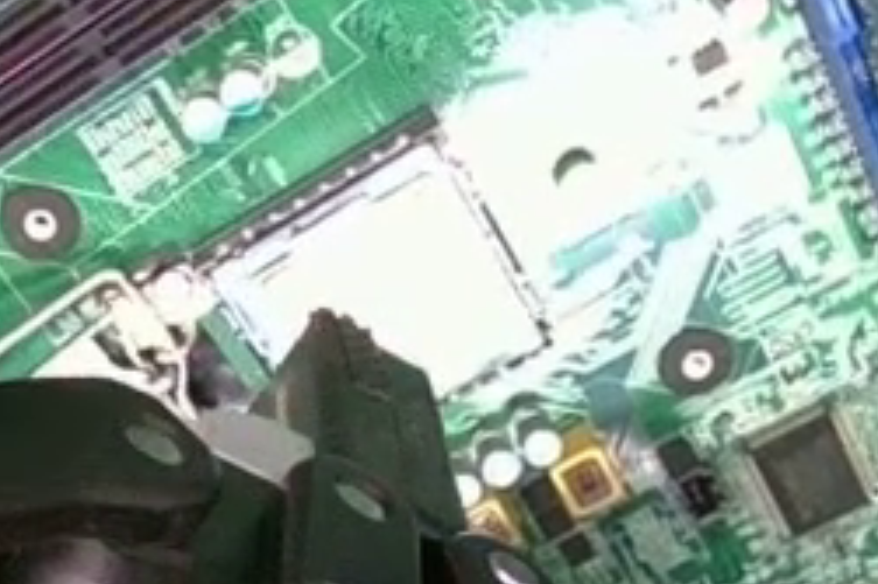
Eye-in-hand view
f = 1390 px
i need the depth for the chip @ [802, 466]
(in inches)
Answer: 9
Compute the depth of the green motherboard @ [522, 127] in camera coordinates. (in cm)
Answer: 20
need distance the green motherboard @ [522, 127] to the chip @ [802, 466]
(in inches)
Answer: 3
